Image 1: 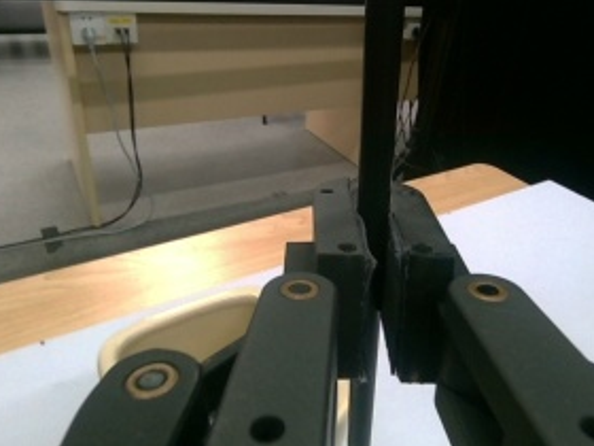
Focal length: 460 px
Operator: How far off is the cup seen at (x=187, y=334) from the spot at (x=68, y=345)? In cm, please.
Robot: Just about 15.5 cm.
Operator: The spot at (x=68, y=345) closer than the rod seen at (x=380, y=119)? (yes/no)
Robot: No
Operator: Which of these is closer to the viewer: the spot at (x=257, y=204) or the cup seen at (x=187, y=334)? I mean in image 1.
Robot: The cup seen at (x=187, y=334), I think.
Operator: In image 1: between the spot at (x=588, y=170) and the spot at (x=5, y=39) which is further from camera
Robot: The spot at (x=5, y=39) lies farther out.
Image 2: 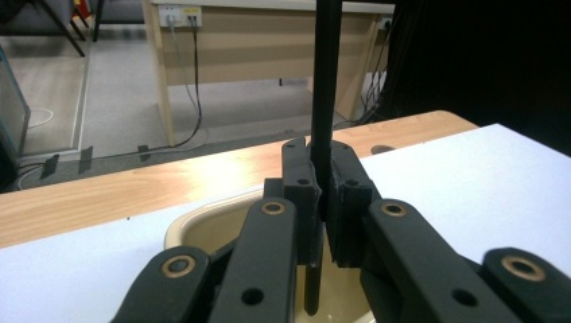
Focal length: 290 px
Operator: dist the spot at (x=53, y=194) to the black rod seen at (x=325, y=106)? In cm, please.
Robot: That's roughly 34.0 cm.
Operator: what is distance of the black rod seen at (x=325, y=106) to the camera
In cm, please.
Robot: 8.9 cm from the camera.
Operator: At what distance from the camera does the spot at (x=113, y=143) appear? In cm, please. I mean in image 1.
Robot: The spot at (x=113, y=143) sits about 214.5 cm away.
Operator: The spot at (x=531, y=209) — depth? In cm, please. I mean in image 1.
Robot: It's roughly 52.4 cm from the lens.
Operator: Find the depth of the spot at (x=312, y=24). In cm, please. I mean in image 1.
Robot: Maybe 157.8 cm.
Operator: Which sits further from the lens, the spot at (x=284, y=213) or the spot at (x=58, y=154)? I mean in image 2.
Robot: My answer is the spot at (x=58, y=154).
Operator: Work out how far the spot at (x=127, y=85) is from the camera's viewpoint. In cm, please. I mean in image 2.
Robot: Roughly 214.1 cm from the viewpoint.
